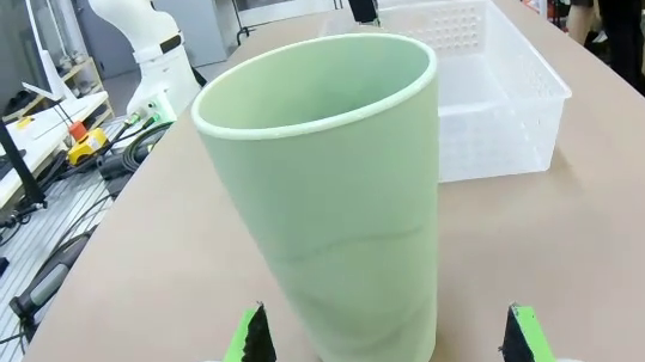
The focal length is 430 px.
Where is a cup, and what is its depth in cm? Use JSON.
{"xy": [348, 212], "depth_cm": 13.0}
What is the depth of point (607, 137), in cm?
37.0
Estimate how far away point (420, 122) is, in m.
0.129
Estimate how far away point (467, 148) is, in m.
0.324
